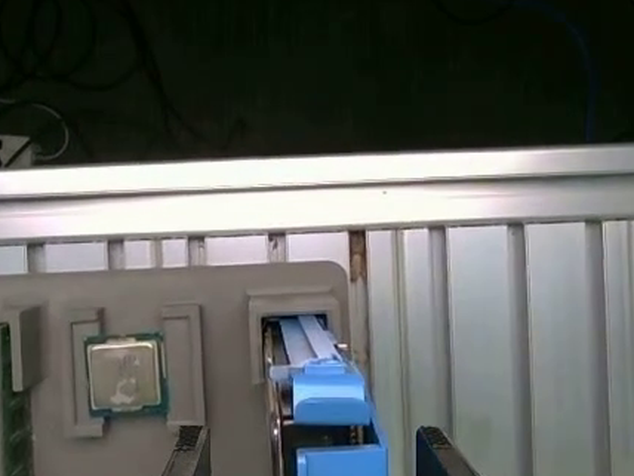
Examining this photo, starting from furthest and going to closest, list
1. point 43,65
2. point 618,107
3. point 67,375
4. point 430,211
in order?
point 618,107
point 43,65
point 430,211
point 67,375

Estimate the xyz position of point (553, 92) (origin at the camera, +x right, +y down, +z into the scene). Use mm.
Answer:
(461, -285, 1163)

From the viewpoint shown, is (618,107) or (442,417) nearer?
(442,417)

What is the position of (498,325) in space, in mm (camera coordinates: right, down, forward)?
(91, 44, 301)

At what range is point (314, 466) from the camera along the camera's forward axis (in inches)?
5.21

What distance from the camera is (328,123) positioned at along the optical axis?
44.48 inches

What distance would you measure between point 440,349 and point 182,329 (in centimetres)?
12.8

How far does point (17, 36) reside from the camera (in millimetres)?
1084

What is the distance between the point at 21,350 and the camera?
9.96 inches

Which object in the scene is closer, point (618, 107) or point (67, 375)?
point (67, 375)

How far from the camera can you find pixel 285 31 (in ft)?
3.666

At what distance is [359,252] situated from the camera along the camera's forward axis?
0.978 ft

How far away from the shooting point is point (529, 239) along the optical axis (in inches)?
11.84

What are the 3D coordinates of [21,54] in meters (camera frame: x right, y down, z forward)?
(-0.572, -0.356, 1.085)

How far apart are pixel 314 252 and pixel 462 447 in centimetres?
12.3

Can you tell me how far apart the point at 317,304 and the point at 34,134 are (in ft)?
3.322

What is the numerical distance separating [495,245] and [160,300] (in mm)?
167

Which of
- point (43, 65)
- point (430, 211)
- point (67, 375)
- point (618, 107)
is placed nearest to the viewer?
point (67, 375)

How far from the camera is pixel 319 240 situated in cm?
29.2

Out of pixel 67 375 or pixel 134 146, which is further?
pixel 134 146

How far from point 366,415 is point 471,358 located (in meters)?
0.178

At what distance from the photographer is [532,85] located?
3.803 ft

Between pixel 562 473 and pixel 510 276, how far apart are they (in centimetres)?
10.3
